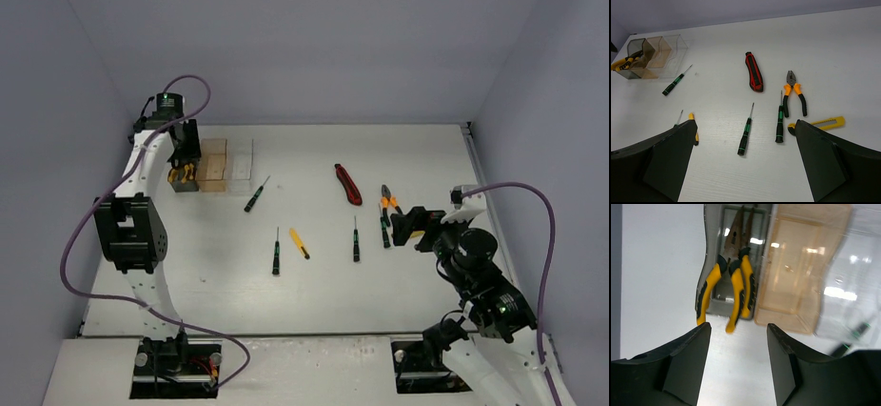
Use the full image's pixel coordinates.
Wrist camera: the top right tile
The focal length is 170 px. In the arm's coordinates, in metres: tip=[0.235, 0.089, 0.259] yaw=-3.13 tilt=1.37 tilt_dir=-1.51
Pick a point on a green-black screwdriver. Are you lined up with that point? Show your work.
Green-black screwdriver: at (746, 136)
Where the gripper would land if lowered vertically: (775, 165)
Offset right in the image ≈ -0.064 m
Offset up in the image ≈ 0.067 m
Image right, in the arm's axes = (cos(yaw), sin(yaw)) = (cos(-3.13), sin(-3.13)) = (-1.000, -0.012)
Image up, in the arm's axes = (-sin(yaw), cos(yaw)) = (0.012, -1.000)
Move = offset right · image right + offset up · image up = -0.064 · (-1.000, -0.012) + 0.067 · (0.012, -1.000) = (0.065, -0.066) m
New position = tip + move = (0.235, 0.089) + (0.065, -0.066) = (0.300, 0.023) m
Length of the move = √(0.065² + (-0.066)²) = 0.093 m
Lined up (within 0.02 m)? 0.093 ≥ 0.02, so no
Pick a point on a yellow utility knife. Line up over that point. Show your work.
Yellow utility knife: at (824, 123)
Where the gripper would land if lowered vertically: (775, 165)
Offset right in the image ≈ 0.121 m
Offset up in the image ≈ 0.086 m
Image right, in the arm's axes = (cos(yaw), sin(yaw)) = (cos(-3.13), sin(-3.13)) = (-1.000, -0.012)
Image up, in the arm's axes = (-sin(yaw), cos(yaw)) = (0.012, -1.000)
Move = offset right · image right + offset up · image up = 0.121 · (-1.000, -0.012) + 0.086 · (0.012, -1.000) = (-0.120, -0.087) m
New position = tip + move = (0.235, 0.089) + (-0.120, -0.087) = (0.115, 0.002) m
Length of the move = √((-0.120)² + (-0.087)²) = 0.148 m
Lined up before the move (within 0.02 m)? 0.148 ≥ 0.02, so no
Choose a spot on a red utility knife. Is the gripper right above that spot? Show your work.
Red utility knife: at (755, 72)
Where the gripper would land if lowered vertically: (775, 165)
Offset right in the image ≈ -0.034 m
Offset up in the image ≈ 0.255 m
Image right, in the arm's axes = (cos(yaw), sin(yaw)) = (cos(-3.13), sin(-3.13)) = (-1.000, -0.012)
Image up, in the arm's axes = (-sin(yaw), cos(yaw)) = (0.012, -1.000)
Move = offset right · image right + offset up · image up = -0.034 · (-1.000, -0.012) + 0.255 · (0.012, -1.000) = (0.037, -0.255) m
New position = tip + move = (0.235, 0.089) + (0.037, -0.255) = (0.272, -0.166) m
Length of the move = √(0.037² + (-0.255)²) = 0.258 m
Lined up (within 0.02 m)? 0.258 ≥ 0.02, so no
